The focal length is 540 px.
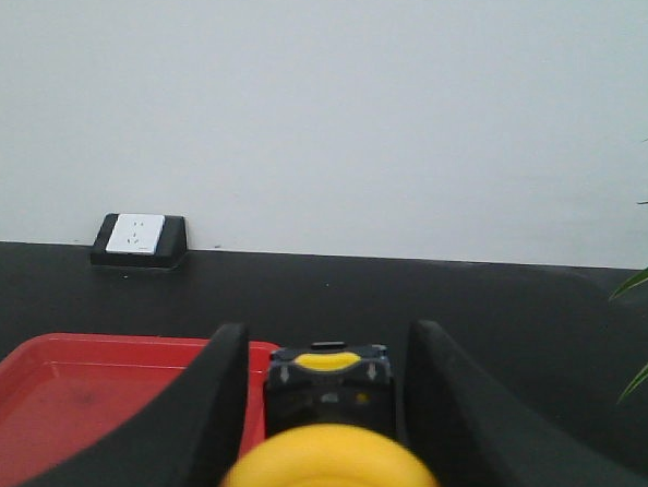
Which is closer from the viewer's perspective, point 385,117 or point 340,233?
point 385,117

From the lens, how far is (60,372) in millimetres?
674

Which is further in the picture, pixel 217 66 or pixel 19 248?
pixel 19 248

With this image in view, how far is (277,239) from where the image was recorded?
3.386 ft

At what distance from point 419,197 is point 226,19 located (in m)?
0.446

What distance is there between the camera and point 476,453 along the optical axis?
0.076 m

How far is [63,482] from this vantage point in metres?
0.063

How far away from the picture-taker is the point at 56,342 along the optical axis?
69.0cm

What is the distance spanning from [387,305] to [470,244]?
25.5cm

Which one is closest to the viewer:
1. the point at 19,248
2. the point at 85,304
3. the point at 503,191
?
the point at 85,304

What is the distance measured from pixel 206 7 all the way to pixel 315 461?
2.936ft

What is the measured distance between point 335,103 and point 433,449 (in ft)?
2.820

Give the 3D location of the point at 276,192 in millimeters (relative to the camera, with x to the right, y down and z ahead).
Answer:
(-88, -94, 997)

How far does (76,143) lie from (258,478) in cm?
102.9

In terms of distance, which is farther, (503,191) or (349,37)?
(503,191)

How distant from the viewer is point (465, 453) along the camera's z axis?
82 mm

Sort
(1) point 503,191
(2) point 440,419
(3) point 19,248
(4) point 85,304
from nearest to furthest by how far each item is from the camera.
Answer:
(2) point 440,419, (4) point 85,304, (1) point 503,191, (3) point 19,248

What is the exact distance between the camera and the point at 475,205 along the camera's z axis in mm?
977

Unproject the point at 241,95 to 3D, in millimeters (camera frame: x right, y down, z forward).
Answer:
(-140, -253, 919)

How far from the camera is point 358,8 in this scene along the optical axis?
84.1 centimetres

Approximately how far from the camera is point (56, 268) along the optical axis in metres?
0.966

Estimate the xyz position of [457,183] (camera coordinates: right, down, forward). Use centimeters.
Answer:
(24.0, -10.7, 96.4)

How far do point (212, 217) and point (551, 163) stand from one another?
620 millimetres
